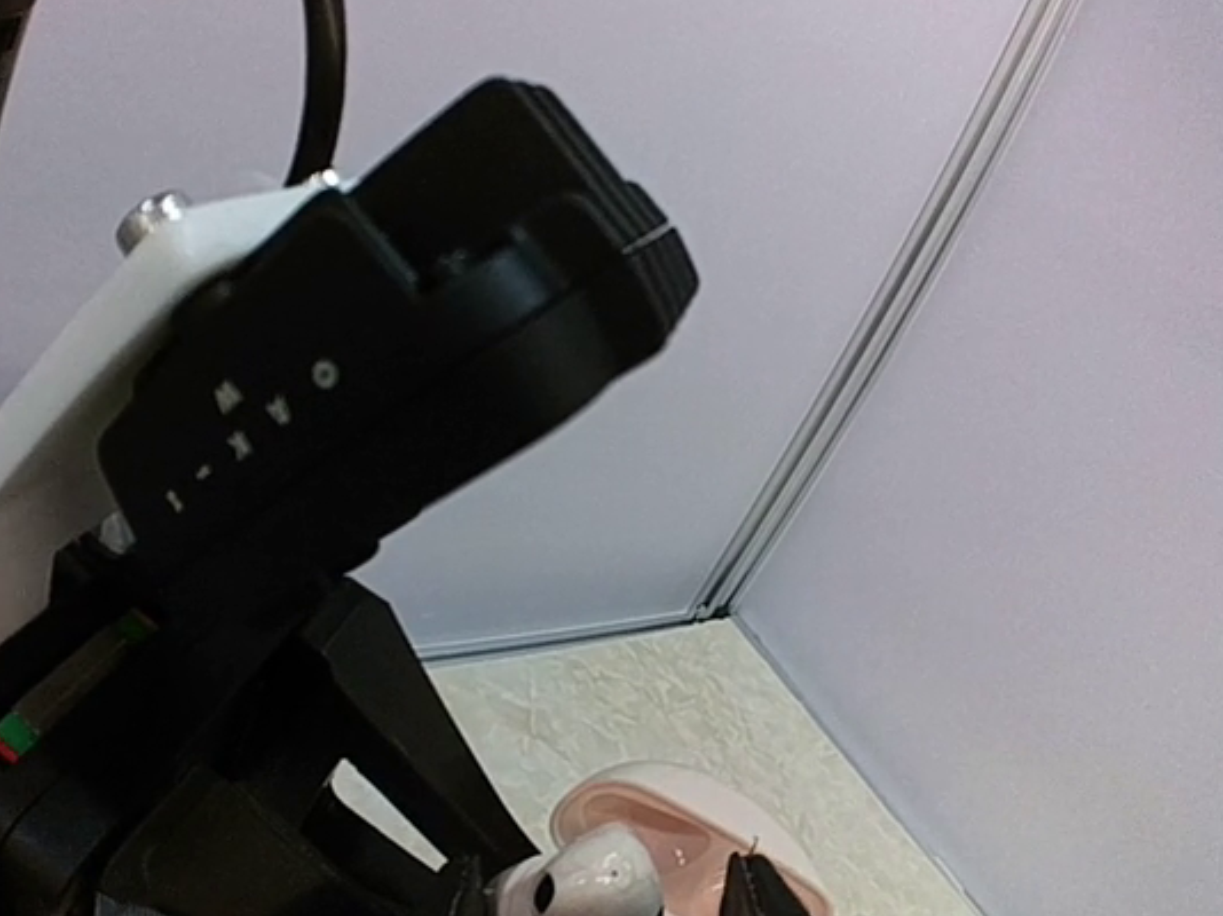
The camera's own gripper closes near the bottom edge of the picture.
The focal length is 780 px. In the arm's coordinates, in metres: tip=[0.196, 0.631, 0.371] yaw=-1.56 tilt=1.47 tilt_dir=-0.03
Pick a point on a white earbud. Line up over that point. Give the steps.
White earbud: pixel (598, 885)
Where the gripper would land: (603, 894)
Error right in the picture ≈ 0.000 m
Error up in the picture ≈ 0.001 m
Picture right, in the arm's axes = (cos(yaw), sin(yaw)) = (cos(-1.56), sin(-1.56)) = (0.011, -1.000)
Picture up, in the arm's axes = (-sin(yaw), cos(yaw)) = (1.000, 0.011)
Move = error right × picture right + error up × picture up = 0.000 × (0.011, -1.000) + 0.001 × (1.000, 0.011) = (0.001, 0.000) m
New position = tip + move = (0.196, 0.631) + (0.001, 0.000) = (0.197, 0.631) m
Length of the move = √(0.001² + 0.000²) = 0.001 m
Lined up before moving (within 0.02 m)? 0.001 < 0.02, so yes
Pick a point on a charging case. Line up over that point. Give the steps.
Charging case: pixel (690, 820)
Where the gripper would land: (603, 894)
Error right in the picture ≈ 0.014 m
Error up in the picture ≈ 0.014 m
Picture right, in the arm's axes = (cos(yaw), sin(yaw)) = (cos(-1.56), sin(-1.56)) = (0.011, -1.000)
Picture up, in the arm's axes = (-sin(yaw), cos(yaw)) = (1.000, 0.011)
Move = error right × picture right + error up × picture up = 0.014 × (0.011, -1.000) + 0.014 × (1.000, 0.011) = (0.014, -0.014) m
New position = tip + move = (0.196, 0.631) + (0.014, -0.014) = (0.210, 0.617) m
Length of the move = √(0.014² + (-0.014)²) = 0.01980 m
Lined up before moving (within 0.02 m)? 0.01980 < 0.02, so yes
